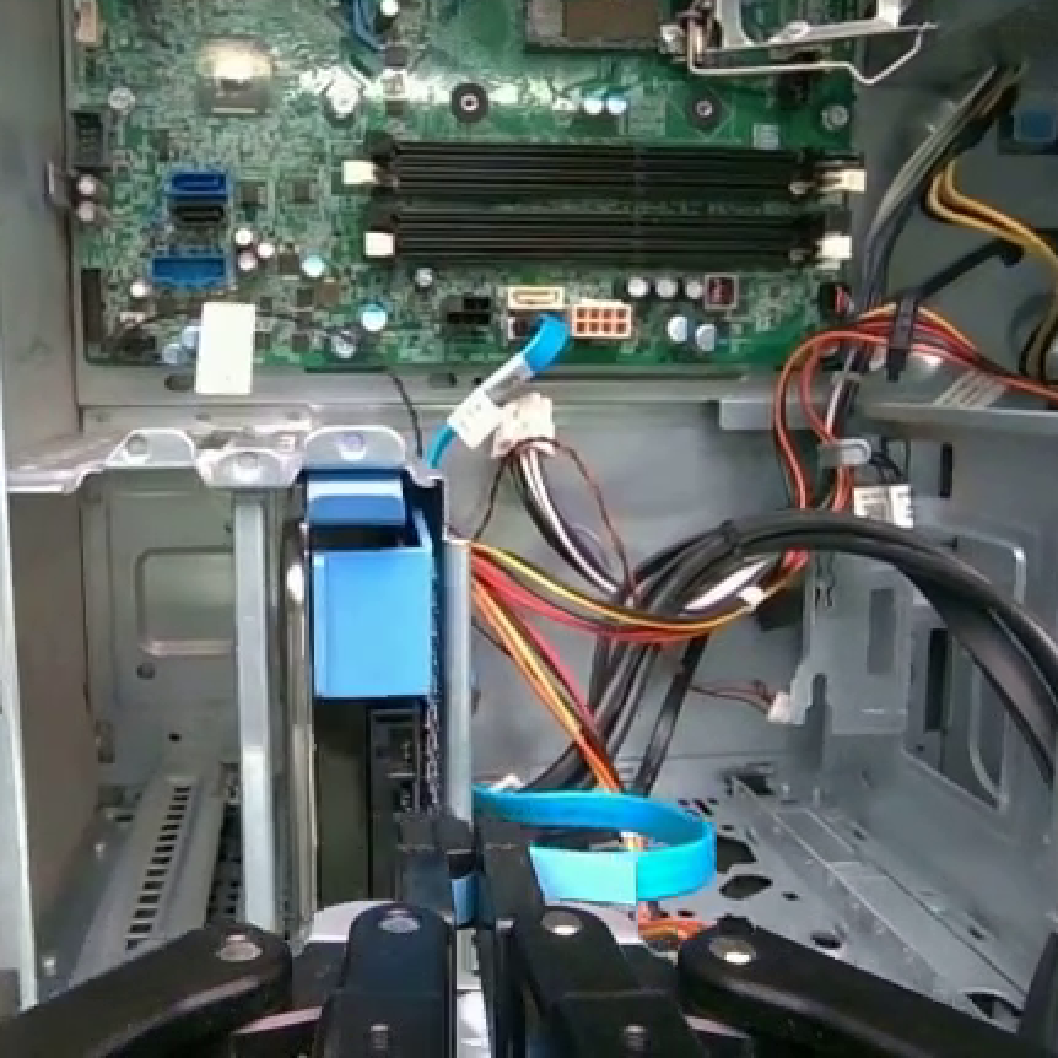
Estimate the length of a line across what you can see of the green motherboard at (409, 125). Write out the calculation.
Actual size ≈ 24.3 cm
Opposite edges: (72, 125), (848, 125)
Size in pixels = 848 − 72 = 776 px
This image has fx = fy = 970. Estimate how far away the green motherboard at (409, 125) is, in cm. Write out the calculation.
Distance from the camera = focal length × actual size ÷ size in pixels = 970 × 24.3 ÷ 776 = 30.4 cm
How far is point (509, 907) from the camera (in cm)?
12.3
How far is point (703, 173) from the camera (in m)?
0.306
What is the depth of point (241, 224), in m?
0.296
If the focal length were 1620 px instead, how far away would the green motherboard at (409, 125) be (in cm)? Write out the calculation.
Distance from the camera = focal length × actual size ÷ size in pixels = 1620 × 24.3 ÷ 776 = 50.7 cm
